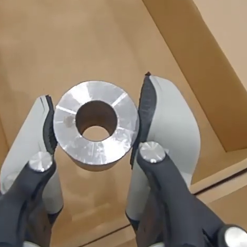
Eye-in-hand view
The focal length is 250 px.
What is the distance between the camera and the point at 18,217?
7.0 cm
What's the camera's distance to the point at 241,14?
26.9 cm
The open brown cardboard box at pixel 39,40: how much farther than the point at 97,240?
9.6 cm
